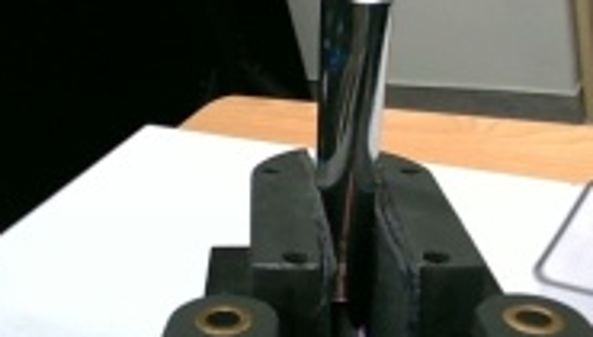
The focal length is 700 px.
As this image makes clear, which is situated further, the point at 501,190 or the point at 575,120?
the point at 575,120

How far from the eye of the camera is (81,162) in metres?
1.564

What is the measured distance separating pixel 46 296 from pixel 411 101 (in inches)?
56.55

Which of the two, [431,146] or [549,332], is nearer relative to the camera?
[549,332]

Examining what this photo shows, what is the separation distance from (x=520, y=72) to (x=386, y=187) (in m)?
1.591

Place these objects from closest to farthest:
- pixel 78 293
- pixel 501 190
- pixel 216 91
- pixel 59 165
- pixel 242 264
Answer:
1. pixel 242 264
2. pixel 501 190
3. pixel 78 293
4. pixel 59 165
5. pixel 216 91

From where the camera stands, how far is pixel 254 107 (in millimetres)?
691

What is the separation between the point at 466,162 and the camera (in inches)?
19.91

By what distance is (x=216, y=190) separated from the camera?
534 mm

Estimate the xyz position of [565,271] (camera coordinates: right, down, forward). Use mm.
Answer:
(91, 35, 239)

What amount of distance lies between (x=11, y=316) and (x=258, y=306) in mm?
447

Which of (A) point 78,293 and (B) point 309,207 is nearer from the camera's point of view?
(B) point 309,207

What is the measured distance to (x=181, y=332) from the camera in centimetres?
6.8

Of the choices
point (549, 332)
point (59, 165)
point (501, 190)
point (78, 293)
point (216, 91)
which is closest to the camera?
point (549, 332)

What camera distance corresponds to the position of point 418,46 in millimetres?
1700

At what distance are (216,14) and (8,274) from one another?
3.923 feet

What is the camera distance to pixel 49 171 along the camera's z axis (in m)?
1.500

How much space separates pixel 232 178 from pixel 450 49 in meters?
1.222

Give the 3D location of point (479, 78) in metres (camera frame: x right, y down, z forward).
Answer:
(0.430, -0.212, 1.662)

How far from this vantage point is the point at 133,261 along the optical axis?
1.594 feet

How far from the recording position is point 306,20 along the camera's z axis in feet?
6.060

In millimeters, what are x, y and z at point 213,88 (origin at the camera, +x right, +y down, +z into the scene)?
(-211, -202, 1753)
